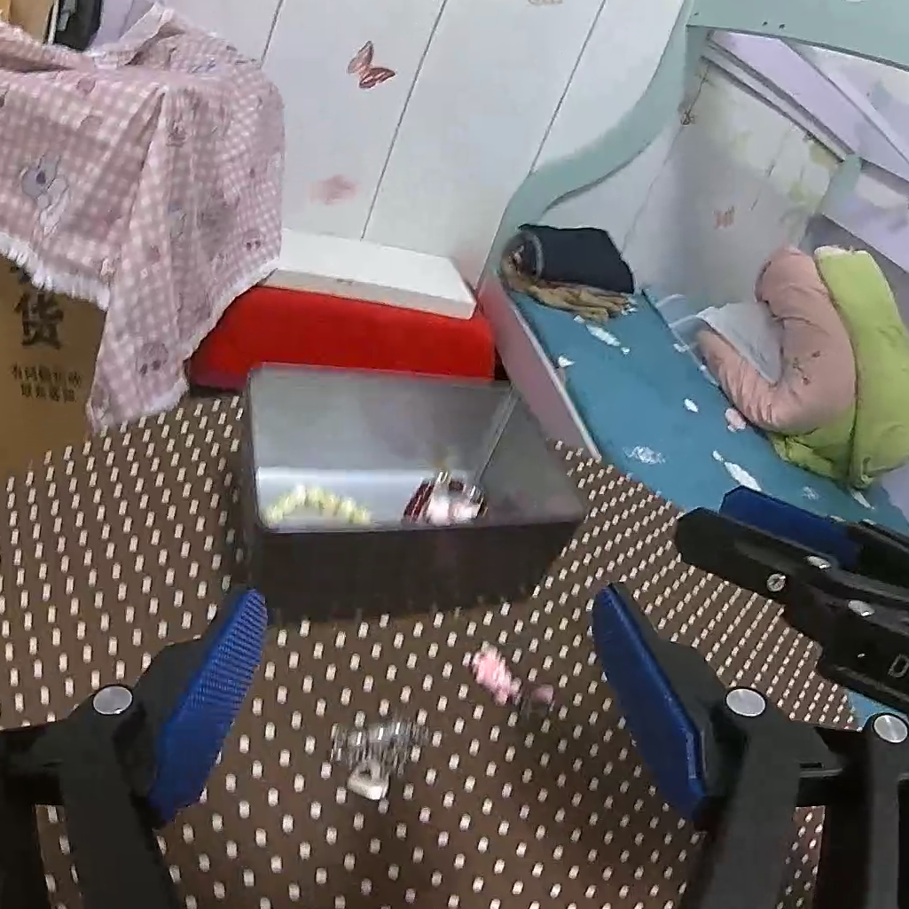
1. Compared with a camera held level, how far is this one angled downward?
38 deg
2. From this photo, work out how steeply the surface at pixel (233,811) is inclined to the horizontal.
0 deg
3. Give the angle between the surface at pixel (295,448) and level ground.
88 deg
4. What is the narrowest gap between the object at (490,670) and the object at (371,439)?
2.1 centimeters
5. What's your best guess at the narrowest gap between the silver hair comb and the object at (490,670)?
3.7 centimeters
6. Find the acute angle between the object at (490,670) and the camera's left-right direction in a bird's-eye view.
29 deg
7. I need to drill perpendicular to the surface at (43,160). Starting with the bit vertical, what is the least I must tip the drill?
85 deg
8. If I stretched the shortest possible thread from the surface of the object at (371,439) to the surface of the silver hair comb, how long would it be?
4.7 centimeters
